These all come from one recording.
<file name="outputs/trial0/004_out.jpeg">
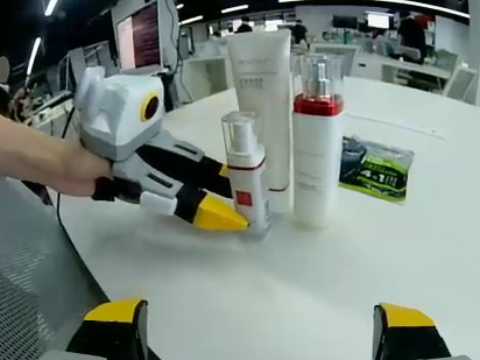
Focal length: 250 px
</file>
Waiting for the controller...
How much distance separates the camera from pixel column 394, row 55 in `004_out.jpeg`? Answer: 236.9 cm
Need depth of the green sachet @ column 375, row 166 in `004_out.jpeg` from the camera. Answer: 32.1 cm
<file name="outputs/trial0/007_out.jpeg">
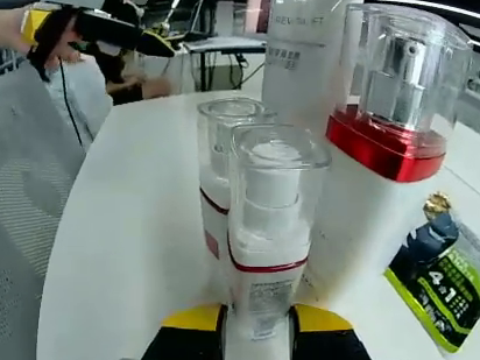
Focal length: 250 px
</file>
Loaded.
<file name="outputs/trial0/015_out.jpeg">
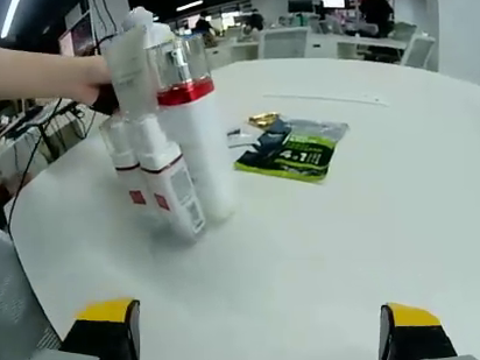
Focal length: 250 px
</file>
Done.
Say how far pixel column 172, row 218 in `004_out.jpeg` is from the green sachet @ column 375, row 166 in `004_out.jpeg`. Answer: 28.9 cm
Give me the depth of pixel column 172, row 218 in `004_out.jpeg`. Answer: 28.6 cm
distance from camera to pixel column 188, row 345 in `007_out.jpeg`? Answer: 7.0 cm
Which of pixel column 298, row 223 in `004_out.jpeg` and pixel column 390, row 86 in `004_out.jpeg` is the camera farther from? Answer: pixel column 390, row 86 in `004_out.jpeg`
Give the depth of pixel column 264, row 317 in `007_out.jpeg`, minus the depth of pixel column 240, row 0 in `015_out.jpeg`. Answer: -457.3 cm
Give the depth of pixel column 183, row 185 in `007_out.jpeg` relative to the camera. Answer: 25.9 cm
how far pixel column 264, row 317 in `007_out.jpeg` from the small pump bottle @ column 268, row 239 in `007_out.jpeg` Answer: 4.9 cm
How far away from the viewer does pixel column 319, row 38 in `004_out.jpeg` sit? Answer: 490.5 cm
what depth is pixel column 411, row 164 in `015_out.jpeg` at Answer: 25.3 cm
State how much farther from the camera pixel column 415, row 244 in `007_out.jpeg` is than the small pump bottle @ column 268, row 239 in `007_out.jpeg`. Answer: 11.3 cm
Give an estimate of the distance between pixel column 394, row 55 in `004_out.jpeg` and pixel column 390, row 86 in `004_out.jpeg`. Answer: 236.6 cm
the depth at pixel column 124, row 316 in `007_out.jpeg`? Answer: 13.4 cm
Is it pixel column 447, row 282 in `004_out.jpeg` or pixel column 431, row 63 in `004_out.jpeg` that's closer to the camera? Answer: pixel column 447, row 282 in `004_out.jpeg`
